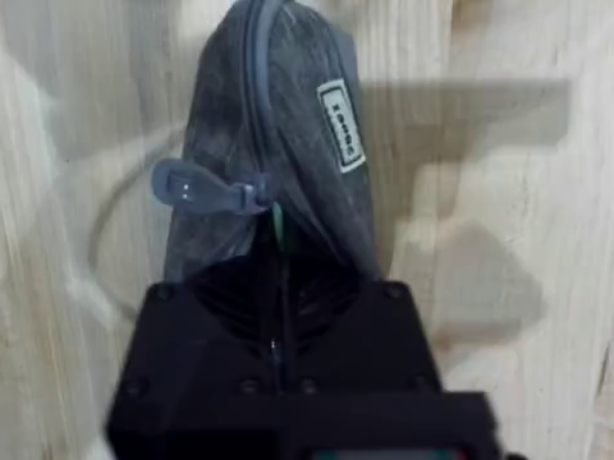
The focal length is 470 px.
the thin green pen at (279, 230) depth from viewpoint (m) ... 0.183
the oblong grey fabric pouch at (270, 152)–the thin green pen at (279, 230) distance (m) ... 0.031
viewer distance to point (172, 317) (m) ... 0.155
